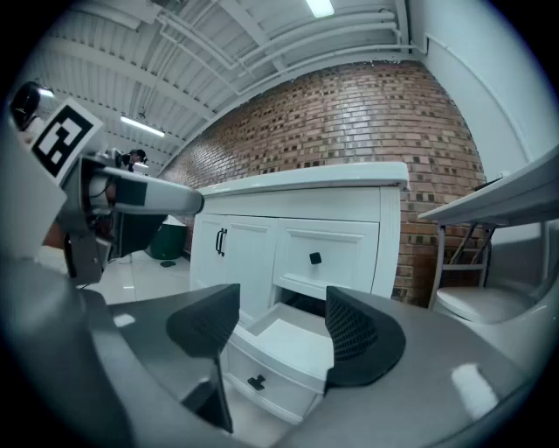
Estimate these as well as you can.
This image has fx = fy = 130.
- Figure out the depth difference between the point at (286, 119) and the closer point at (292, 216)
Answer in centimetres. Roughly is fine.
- 66 centimetres.
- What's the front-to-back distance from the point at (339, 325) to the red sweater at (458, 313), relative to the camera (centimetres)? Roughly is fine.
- Not visible.
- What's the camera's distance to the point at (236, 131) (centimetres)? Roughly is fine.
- 151 centimetres.
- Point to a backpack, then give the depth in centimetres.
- Backpack not found.
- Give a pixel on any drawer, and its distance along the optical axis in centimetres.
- (288, 345), 28 centimetres
